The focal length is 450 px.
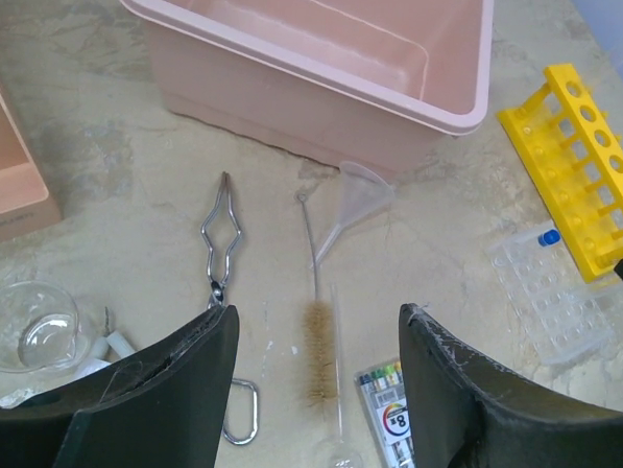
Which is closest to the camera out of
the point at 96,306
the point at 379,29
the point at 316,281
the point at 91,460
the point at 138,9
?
the point at 91,460

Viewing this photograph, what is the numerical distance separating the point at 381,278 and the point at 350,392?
0.363 ft

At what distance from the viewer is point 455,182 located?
0.499 metres

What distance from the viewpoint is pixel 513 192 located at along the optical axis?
0.516m

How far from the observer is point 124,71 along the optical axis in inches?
17.73

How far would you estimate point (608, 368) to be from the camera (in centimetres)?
45.5

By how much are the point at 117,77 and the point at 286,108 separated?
186mm

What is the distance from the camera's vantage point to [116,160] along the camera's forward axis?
413mm

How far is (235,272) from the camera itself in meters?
0.400

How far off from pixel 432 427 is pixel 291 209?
0.350 m

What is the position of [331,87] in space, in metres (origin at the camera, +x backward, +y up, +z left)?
(-0.328, 0.107, -0.015)

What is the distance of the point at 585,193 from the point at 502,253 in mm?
153

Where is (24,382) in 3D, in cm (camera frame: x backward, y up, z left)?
(-33.2, -10.7, 20.6)

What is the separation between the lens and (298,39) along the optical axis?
20.24 inches

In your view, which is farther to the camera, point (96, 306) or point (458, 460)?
point (96, 306)

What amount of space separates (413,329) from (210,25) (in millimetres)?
275

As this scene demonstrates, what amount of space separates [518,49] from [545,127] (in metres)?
0.152

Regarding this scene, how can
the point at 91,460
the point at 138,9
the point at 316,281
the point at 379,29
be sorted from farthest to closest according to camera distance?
the point at 379,29
the point at 316,281
the point at 138,9
the point at 91,460

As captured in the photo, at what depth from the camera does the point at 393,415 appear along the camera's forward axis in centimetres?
37.2

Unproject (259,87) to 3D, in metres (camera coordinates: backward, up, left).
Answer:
(-0.359, 0.116, 0.041)

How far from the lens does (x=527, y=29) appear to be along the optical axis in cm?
64.5

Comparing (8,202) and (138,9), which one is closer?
(138,9)

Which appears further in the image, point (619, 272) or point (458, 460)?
point (619, 272)
